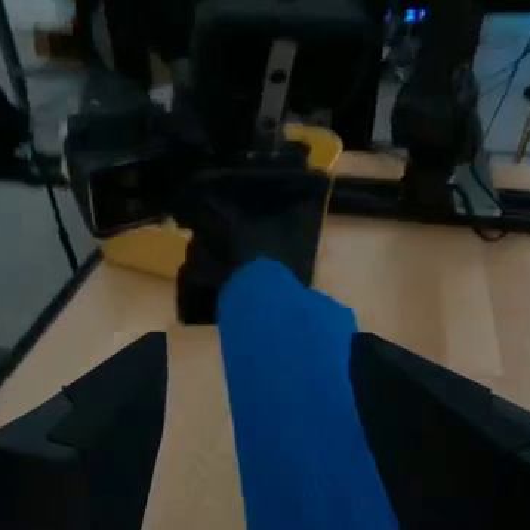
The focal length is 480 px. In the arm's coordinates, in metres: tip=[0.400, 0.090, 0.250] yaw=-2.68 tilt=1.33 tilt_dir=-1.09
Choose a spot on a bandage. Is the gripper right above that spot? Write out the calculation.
Bandage: at (298, 393)
Where the gripper would land: (258, 494)
Gap right in the image ≈ 0.014 m
Gap up in the image ≈ 0.024 m
Image right, in the arm's axes = (cos(yaw), sin(yaw)) = (cos(-2.68), sin(-2.68)) = (-0.895, -0.445)
Image up, in the arm's axes = (-sin(yaw), cos(yaw)) = (0.445, -0.895)
Move = gap right × image right + gap up × image up = 0.014 × (-0.895, -0.445) + 0.024 × (0.445, -0.895) = (-0.002, -0.028) m
Goal = tip + move = (0.400, 0.090) + (-0.002, -0.028) = (0.398, 0.062) m
Distance to move = √((-0.002)² + (-0.028)²) = 0.028 m
Lined up (within 0.02 m)? 0.028 ≥ 0.02, so no
